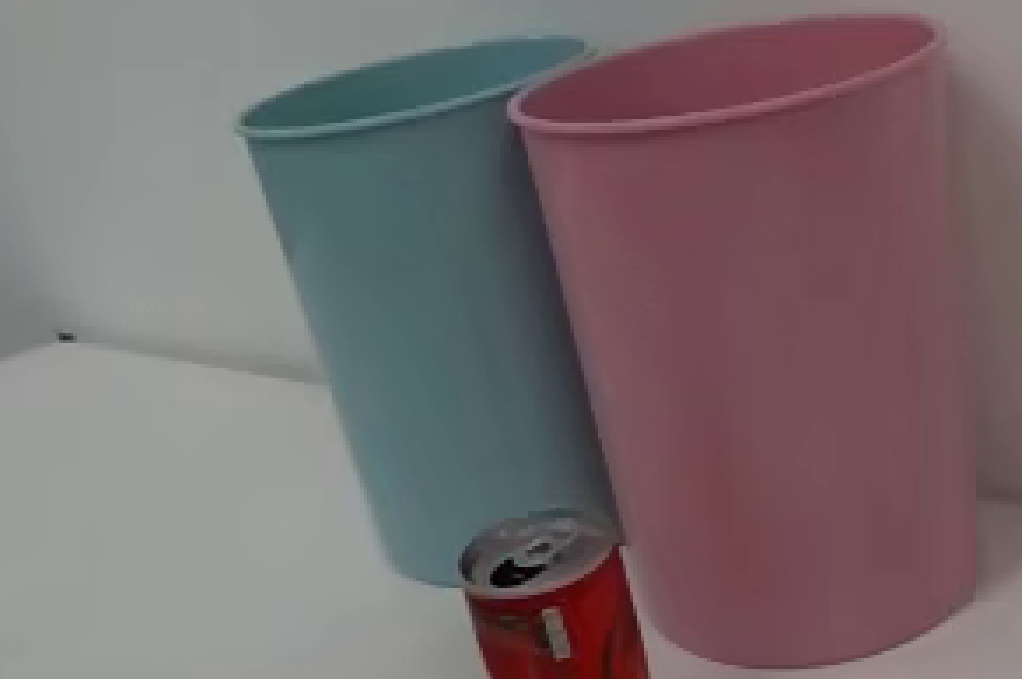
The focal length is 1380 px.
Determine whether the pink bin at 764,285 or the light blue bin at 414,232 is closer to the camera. the pink bin
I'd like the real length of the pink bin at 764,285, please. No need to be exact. 27 centimetres
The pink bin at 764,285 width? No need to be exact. 14 centimetres
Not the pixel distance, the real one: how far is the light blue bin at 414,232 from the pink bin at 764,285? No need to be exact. 17 centimetres
